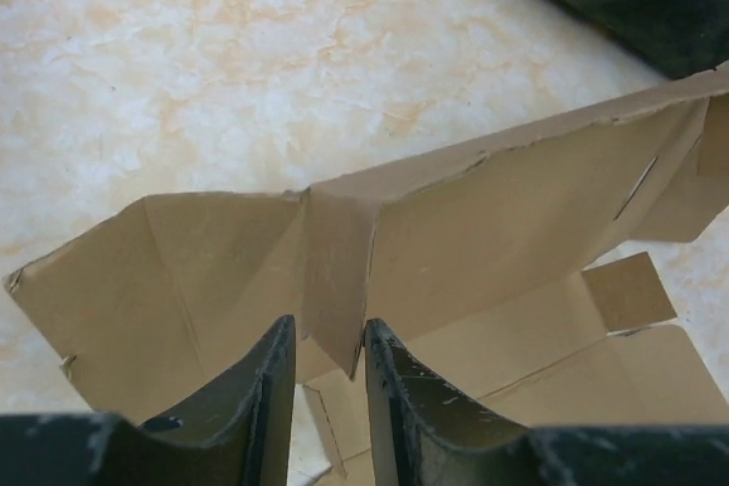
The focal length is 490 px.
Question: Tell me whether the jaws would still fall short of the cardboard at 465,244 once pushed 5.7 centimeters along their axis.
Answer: yes

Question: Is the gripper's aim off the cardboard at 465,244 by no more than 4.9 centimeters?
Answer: no

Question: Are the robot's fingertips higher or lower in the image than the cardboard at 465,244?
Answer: lower

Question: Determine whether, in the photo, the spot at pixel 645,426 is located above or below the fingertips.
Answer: below

